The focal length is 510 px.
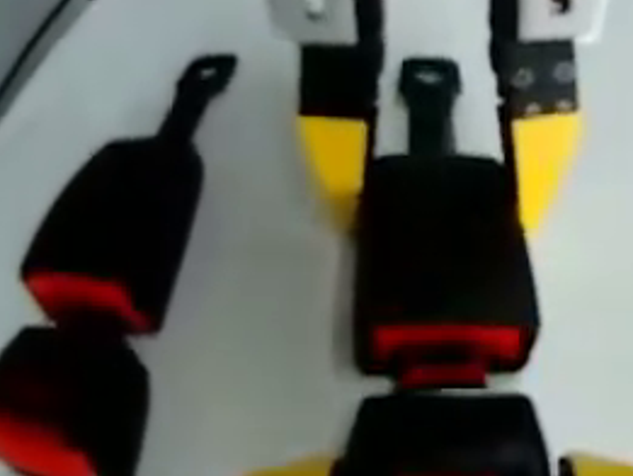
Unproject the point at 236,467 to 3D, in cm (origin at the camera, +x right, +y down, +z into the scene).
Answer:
(-2.6, 6.6, 13.9)

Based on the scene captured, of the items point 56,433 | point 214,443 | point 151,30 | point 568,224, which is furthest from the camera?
point 151,30

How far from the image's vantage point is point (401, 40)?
0.857ft

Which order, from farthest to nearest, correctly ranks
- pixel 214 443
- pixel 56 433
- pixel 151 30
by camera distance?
1. pixel 151 30
2. pixel 214 443
3. pixel 56 433

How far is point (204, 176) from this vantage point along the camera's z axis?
8.31 inches

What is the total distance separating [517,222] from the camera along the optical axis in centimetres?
14.5

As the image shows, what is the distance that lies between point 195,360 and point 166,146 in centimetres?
7.8

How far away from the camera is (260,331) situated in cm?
16.5

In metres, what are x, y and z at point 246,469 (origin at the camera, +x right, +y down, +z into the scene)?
(-0.023, 0.066, 0.138)

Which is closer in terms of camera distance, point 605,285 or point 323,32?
point 323,32

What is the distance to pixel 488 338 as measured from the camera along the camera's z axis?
127mm

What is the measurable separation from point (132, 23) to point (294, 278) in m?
0.24

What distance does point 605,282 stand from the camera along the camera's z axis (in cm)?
16.1

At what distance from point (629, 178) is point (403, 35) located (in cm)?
14.3

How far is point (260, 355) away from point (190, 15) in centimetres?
23.6

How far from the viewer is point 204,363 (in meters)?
0.16

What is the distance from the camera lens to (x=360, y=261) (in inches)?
5.79

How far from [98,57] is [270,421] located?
24.9 centimetres

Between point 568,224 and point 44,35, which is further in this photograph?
point 44,35

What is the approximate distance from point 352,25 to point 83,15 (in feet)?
0.97

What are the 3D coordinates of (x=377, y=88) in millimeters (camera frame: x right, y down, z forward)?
(16, -42, 139)

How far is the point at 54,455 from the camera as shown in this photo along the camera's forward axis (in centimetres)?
11.8

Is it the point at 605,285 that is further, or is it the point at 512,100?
the point at 605,285
